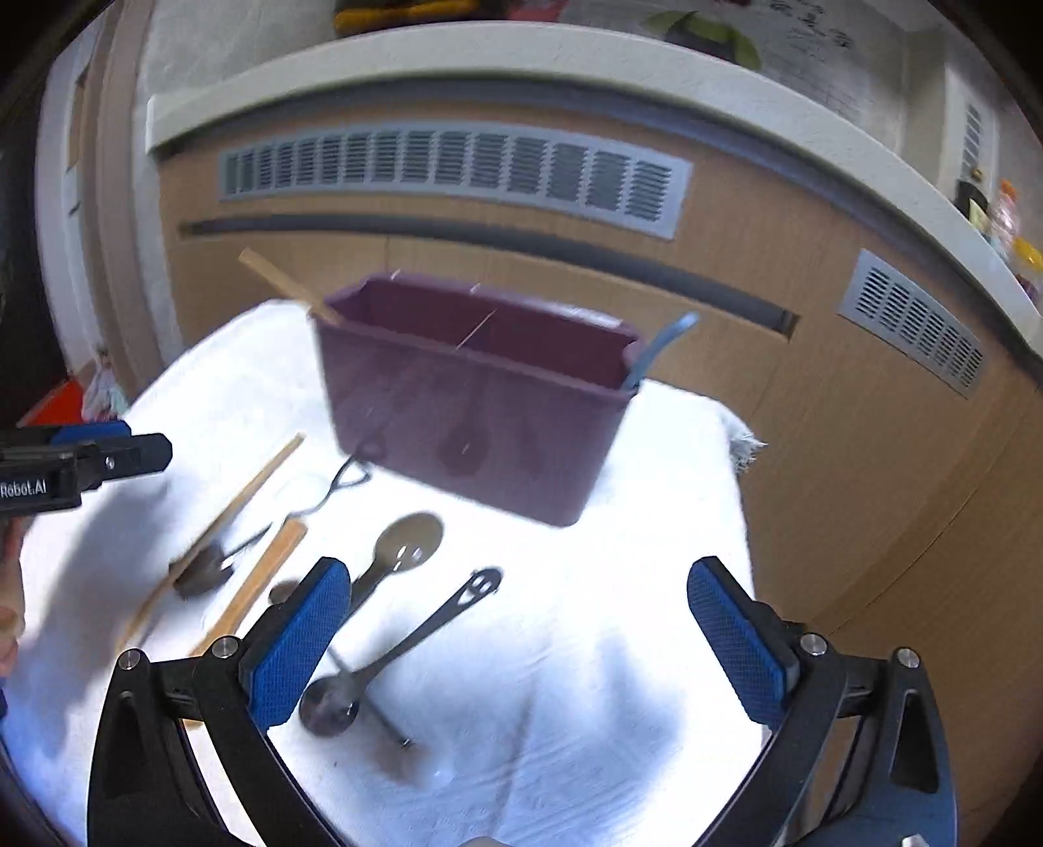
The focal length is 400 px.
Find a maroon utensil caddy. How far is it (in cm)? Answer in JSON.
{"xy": [508, 419], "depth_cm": 20.2}
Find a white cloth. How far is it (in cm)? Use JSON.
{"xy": [585, 713], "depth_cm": 16.0}
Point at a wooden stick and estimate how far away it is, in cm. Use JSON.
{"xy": [269, 468], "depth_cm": 24.0}
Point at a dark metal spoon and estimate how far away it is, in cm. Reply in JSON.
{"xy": [327, 707], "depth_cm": 14.0}
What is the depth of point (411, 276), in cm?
25.8
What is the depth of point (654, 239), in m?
0.32
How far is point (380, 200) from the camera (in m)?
0.35
